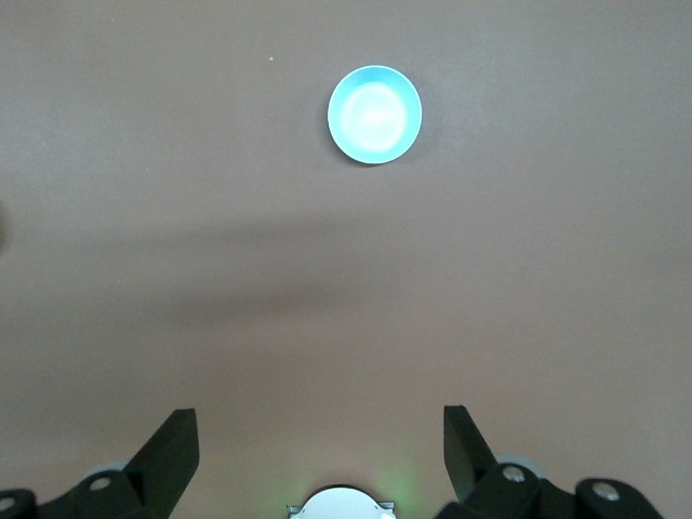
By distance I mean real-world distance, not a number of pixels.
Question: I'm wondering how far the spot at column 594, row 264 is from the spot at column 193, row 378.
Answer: Roughly 63.6 cm.

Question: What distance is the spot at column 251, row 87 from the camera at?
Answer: Roughly 56.2 cm from the viewpoint.

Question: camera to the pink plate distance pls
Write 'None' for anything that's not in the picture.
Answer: None

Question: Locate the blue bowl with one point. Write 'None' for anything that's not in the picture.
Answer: column 373, row 116

